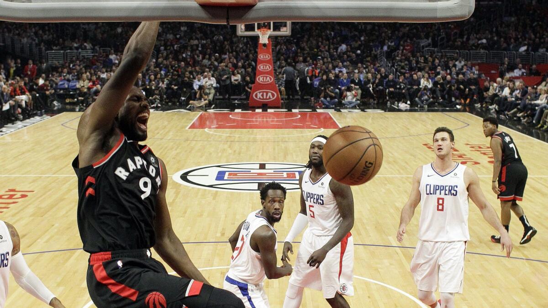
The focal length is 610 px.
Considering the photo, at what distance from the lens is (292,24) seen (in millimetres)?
29344

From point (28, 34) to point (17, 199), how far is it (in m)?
22.8

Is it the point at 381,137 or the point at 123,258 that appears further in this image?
the point at 381,137

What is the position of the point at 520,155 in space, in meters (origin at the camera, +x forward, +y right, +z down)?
(13.15, 5.36, 0.03)

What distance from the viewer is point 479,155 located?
13172mm

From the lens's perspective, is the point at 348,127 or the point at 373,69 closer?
the point at 348,127

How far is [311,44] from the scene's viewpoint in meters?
28.9

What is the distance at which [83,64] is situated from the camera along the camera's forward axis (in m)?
27.0

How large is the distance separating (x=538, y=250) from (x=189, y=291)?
5.72m

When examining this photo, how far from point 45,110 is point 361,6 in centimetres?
2059

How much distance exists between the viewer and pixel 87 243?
9.08 feet

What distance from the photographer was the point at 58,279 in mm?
6094

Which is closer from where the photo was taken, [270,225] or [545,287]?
[270,225]

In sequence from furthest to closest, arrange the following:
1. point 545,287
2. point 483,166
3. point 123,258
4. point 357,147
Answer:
point 483,166, point 545,287, point 357,147, point 123,258

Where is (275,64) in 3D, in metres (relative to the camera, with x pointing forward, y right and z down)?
(28.08, 0.07, -4.17)

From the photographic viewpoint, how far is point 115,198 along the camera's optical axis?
109 inches

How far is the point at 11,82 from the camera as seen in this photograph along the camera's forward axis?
2011 centimetres

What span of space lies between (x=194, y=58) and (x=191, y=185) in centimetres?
1822

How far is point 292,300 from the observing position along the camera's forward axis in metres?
4.91

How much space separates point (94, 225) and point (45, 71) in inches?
963

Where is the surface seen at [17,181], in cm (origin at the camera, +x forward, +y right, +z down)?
(1059, -450, 49)

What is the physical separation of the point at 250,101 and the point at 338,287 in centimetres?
1831

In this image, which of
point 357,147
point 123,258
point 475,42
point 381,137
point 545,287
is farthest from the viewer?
point 475,42
